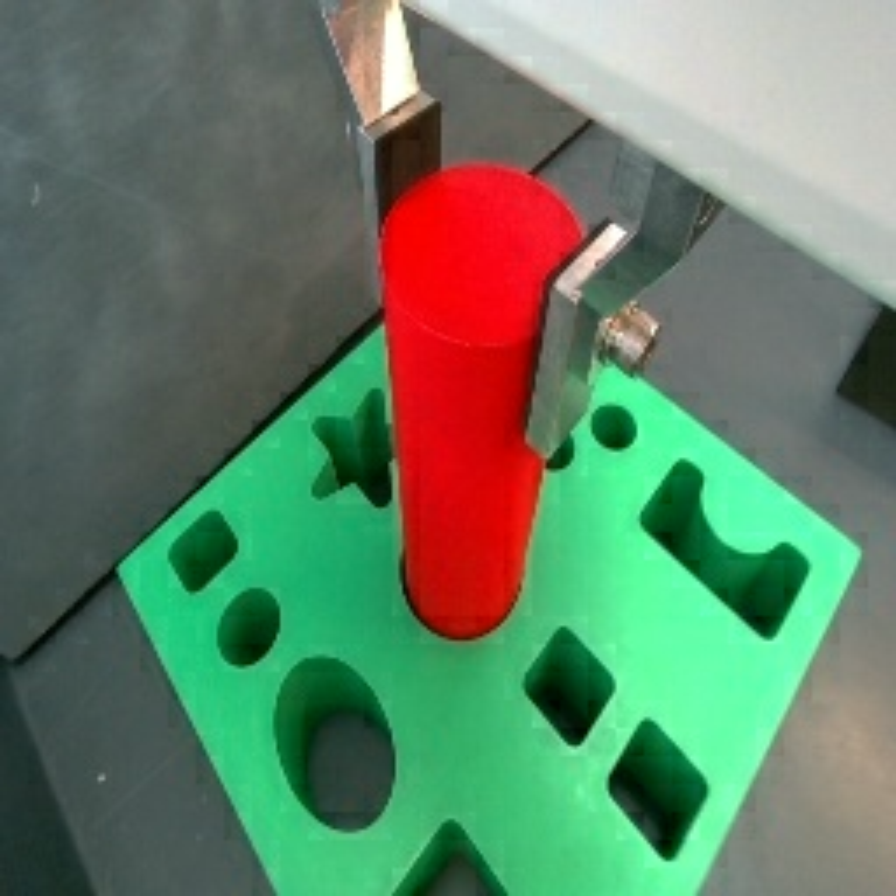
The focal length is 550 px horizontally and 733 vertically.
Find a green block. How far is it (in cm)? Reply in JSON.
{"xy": [677, 603], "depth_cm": 22.3}
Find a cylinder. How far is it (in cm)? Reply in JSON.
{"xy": [467, 257], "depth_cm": 13.1}
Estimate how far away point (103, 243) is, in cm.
29.8
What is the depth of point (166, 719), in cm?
26.6
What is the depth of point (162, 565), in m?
0.248
